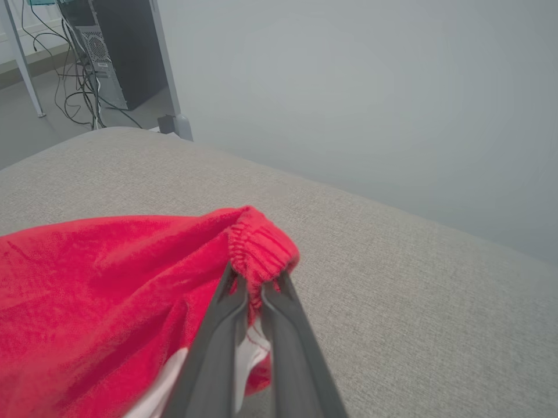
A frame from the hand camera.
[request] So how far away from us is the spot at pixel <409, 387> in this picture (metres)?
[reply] Close to 0.185 m.
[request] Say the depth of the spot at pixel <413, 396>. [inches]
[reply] I'd say 7.1 in.
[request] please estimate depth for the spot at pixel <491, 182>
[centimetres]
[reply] 45.7 cm or so.
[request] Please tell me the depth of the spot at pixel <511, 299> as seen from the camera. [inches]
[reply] Around 9.6 in.
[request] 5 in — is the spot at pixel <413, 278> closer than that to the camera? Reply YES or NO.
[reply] NO
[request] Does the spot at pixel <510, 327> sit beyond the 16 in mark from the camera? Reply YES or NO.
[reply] NO
